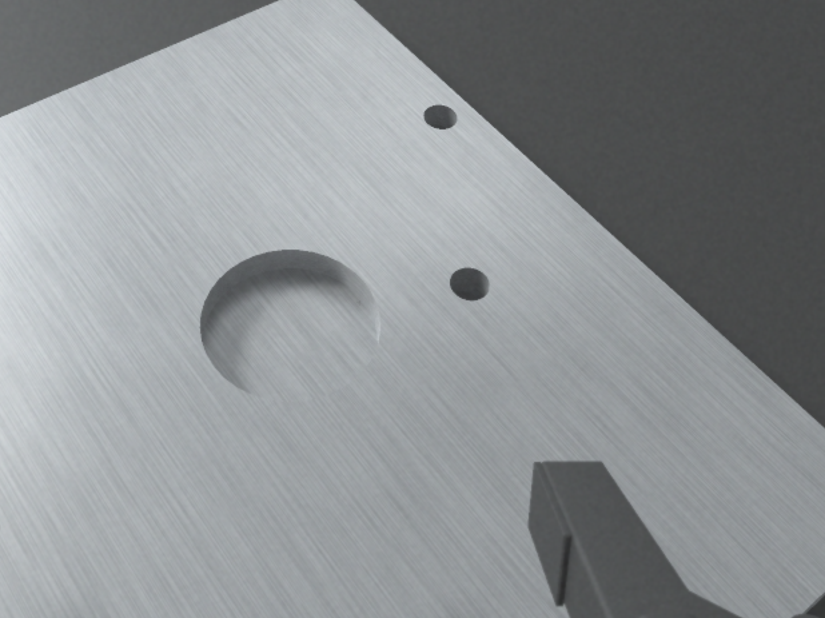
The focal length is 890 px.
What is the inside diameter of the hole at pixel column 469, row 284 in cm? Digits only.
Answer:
1
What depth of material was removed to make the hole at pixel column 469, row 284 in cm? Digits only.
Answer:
1
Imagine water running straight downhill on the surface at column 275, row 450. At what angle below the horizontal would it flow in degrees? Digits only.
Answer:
0
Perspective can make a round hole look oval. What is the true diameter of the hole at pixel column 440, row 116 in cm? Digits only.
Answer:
1
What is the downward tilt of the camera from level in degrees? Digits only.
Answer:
56
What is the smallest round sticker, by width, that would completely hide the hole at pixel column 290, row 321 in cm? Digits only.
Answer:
4
